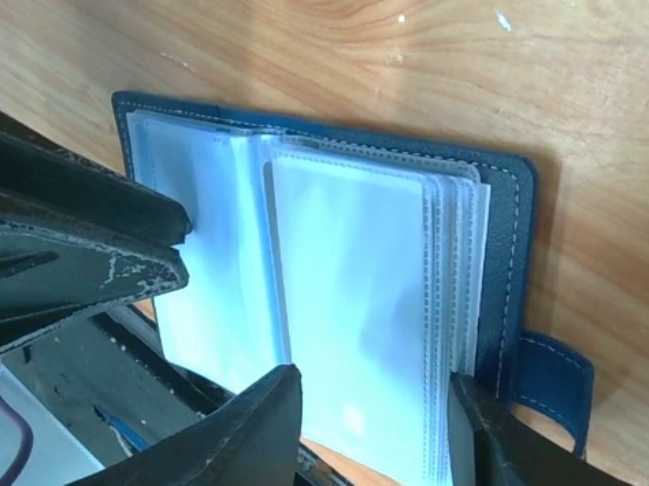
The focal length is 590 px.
**Question:** Left or right: which way must the jaws travel to line up with the card holder @ [531, 371]?
**Answer:** Right.

